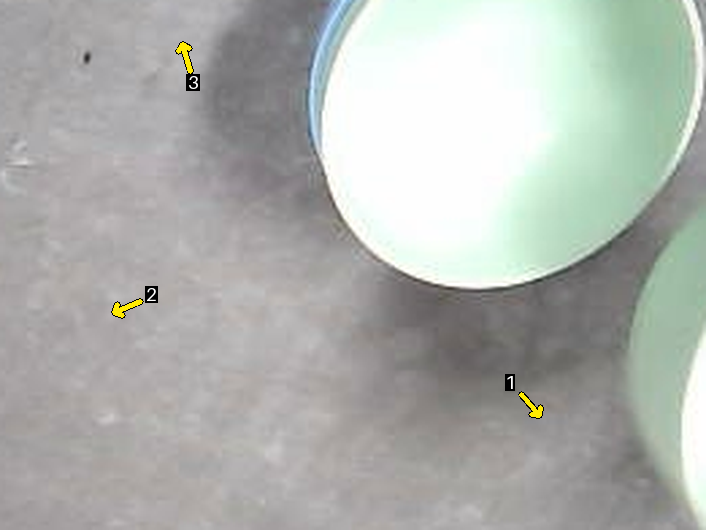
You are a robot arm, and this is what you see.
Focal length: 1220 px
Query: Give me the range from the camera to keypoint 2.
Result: Roughly 50 cm.
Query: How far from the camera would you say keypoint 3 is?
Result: Approximately 44 cm.
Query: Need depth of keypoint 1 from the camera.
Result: It's about 57 cm away.
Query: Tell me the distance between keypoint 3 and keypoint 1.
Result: I get 25 cm.
